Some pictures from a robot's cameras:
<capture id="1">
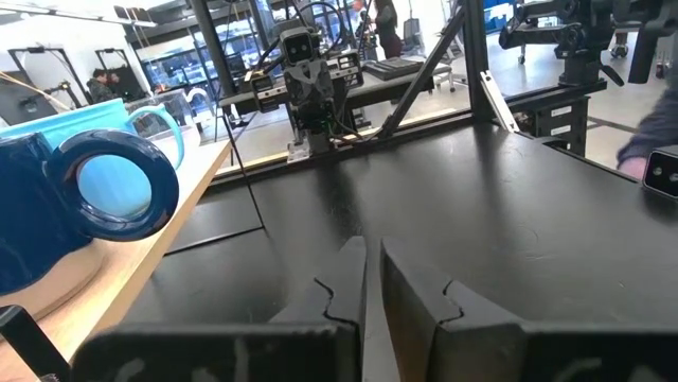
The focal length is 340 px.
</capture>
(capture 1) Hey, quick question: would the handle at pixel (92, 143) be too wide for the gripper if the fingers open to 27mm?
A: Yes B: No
A
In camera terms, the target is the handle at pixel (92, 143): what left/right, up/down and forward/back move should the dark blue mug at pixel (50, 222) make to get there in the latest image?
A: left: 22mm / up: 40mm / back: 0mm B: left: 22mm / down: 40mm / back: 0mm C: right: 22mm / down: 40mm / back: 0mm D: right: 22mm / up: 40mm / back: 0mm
D
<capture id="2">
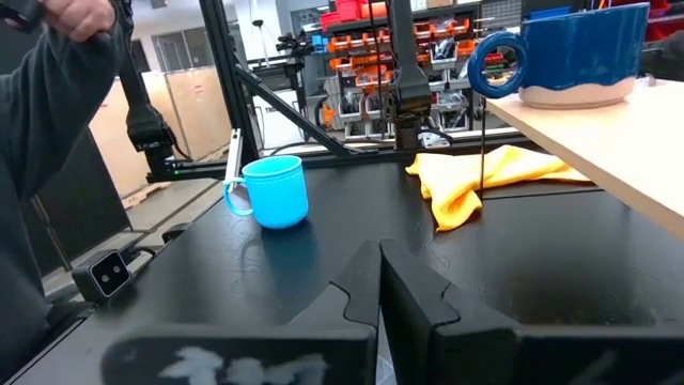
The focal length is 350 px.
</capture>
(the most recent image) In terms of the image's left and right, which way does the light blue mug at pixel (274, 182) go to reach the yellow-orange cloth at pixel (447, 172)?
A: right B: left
A
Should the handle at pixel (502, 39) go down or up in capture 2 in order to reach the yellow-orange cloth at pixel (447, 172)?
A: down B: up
A
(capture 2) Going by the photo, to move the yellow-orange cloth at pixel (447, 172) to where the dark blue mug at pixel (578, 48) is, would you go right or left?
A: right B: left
A
